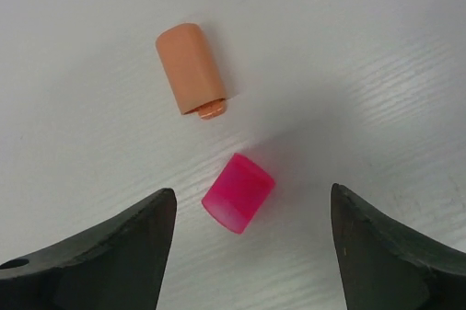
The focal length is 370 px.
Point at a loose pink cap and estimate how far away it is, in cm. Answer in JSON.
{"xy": [238, 193], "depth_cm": 17.4}
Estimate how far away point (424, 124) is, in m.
0.170
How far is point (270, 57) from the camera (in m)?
0.180
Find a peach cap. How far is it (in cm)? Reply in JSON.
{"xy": [191, 68], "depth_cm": 16.8}
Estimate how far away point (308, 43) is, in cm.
17.6
